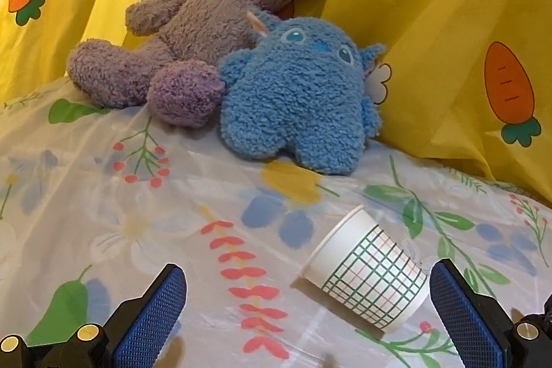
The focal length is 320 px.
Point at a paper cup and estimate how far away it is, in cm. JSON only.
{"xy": [359, 267], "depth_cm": 19.6}
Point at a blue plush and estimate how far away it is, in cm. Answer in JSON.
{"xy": [295, 96], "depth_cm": 32.7}
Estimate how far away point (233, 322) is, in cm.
19.3
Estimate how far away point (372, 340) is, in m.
0.21
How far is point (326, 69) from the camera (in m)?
0.34
